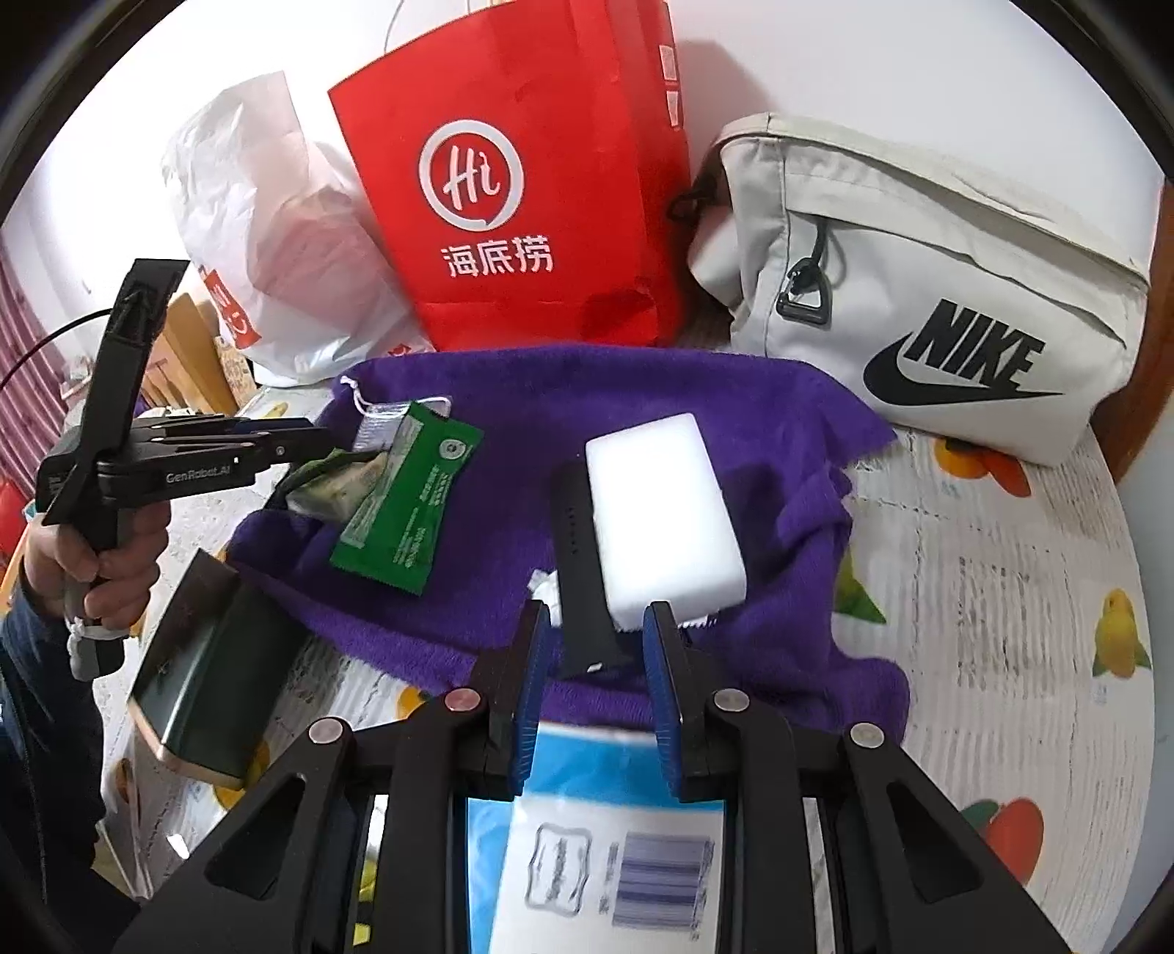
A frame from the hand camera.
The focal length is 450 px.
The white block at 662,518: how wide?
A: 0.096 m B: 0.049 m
B
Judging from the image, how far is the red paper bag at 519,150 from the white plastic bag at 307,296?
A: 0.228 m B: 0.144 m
A
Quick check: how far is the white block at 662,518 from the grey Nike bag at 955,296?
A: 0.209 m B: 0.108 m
A
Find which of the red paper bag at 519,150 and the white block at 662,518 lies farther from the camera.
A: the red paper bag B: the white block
A
